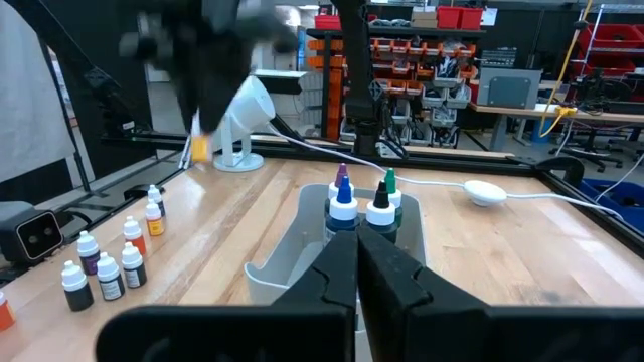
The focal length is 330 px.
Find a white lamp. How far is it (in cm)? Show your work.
Pixel: (249, 115)
Edge pixels: (232, 171), (256, 78)
Apparent span = √((256 - 232)² + (171 - 78)²) = 96 px
Real span ≈ 18.9 cm
Depth = focal length · real span / apparent span = 330 · 18.9 / 96 = 65.0 cm
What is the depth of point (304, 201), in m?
0.386
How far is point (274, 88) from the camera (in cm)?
344.4
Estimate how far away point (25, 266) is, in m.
0.356
